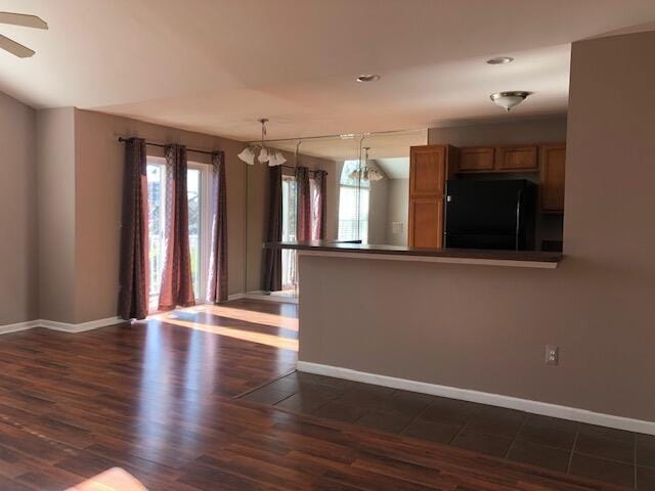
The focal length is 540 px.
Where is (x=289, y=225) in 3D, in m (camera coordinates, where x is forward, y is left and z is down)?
(7.58, 0.54, -0.28)

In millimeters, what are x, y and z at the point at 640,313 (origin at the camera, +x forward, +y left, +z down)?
(3131, -1825, 397)

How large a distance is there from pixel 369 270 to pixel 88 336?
3.07m

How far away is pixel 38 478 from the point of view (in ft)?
8.23

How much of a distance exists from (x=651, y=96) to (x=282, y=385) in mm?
2989

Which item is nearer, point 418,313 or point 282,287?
point 418,313

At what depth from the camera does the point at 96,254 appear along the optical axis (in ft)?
18.4

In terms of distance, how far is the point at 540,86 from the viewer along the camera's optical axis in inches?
166

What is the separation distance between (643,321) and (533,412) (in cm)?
87

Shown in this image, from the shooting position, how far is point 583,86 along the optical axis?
320cm

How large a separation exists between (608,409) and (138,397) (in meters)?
2.98

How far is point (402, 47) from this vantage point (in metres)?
3.51

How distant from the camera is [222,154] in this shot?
709 cm

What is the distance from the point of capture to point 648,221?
3.08 m

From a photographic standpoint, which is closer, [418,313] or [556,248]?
[418,313]

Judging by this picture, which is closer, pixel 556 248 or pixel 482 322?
pixel 482 322

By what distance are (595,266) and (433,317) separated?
108 cm

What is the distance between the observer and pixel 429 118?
18.2 ft

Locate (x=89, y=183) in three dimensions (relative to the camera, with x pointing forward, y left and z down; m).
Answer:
(5.49, 2.43, -0.63)

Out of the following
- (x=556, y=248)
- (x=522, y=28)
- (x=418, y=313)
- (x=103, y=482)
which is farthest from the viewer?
(x=556, y=248)

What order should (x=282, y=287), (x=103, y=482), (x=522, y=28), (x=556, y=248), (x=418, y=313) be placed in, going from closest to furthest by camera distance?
(x=103, y=482) → (x=522, y=28) → (x=418, y=313) → (x=556, y=248) → (x=282, y=287)

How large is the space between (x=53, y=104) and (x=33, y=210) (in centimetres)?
111

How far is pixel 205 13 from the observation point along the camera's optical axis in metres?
3.47
